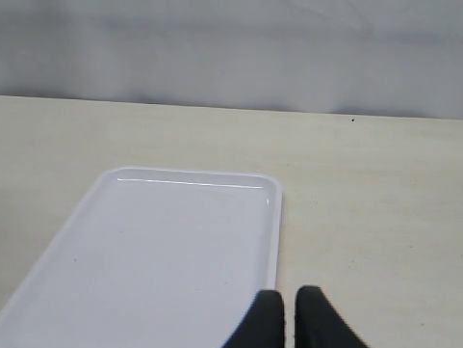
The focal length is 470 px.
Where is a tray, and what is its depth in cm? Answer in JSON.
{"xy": [157, 265], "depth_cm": 39.9}
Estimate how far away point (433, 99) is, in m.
0.65
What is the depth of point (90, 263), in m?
0.40
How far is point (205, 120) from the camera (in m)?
0.64
